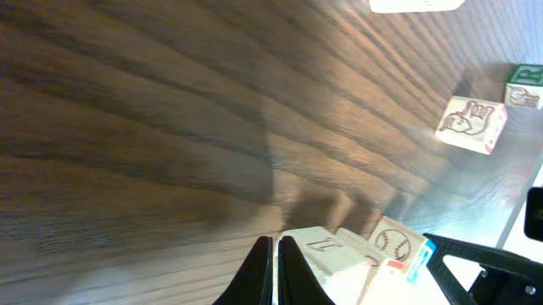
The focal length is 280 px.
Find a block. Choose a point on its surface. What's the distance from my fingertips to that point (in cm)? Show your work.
Where the fingertips would meet: pixel (271, 250), depth ≈ 9.5 cm
Block: pixel (473, 119), depth ≈ 18.1 cm
Forward = object depth − fingertip depth = 18.1 − 9.5 = 8.6 cm
Right of the fingertips ≈ 13.4 cm
Down from the fingertips ≈ -5.6 cm
Distance = √(forward² + right² + down²) = √(8.6² + 13.4² + (-5.6)²) = 16.9 cm
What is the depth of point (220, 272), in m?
0.106
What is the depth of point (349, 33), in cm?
10.8
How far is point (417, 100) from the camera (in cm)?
16.5
